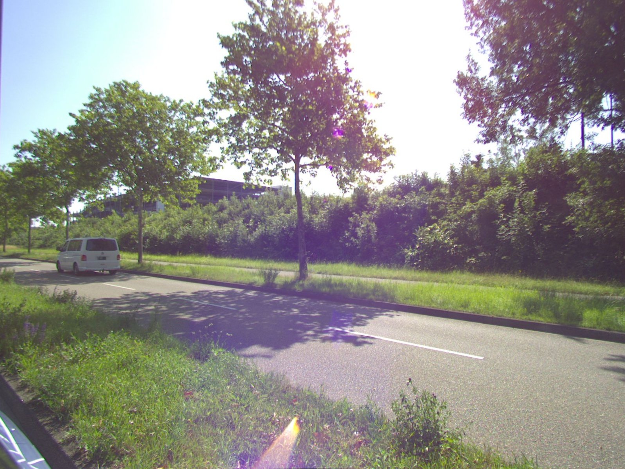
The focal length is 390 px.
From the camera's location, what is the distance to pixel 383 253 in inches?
1003

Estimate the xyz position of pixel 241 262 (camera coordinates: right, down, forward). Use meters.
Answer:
(-5.59, 2.12, 30.54)

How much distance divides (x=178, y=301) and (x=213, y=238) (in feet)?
97.8

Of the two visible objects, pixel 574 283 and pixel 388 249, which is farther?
pixel 388 249

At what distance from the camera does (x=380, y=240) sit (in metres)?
26.1

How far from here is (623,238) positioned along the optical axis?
49.5 feet

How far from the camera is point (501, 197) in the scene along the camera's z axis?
903 inches

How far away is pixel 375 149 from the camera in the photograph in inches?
555

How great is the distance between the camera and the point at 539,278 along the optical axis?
58.5 ft

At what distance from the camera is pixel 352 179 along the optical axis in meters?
17.2

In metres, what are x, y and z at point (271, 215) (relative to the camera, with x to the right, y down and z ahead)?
(-4.11, -1.87, 39.26)

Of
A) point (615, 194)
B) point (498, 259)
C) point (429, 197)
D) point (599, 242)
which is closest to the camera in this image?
point (615, 194)

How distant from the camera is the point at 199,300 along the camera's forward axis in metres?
11.4

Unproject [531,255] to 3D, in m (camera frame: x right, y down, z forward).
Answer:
(10.78, 1.01, 19.19)

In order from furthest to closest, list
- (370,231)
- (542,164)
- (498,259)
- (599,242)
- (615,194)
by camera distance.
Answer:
(370,231) → (542,164) → (498,259) → (599,242) → (615,194)

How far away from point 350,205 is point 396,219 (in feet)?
16.5

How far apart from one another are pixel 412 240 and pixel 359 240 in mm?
3786

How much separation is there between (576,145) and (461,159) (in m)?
8.41

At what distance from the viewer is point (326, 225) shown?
2926cm

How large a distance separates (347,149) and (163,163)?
1470cm

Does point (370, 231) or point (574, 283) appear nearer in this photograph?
point (574, 283)

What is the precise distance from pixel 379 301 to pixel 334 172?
29.6ft

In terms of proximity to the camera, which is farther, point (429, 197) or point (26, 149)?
point (26, 149)
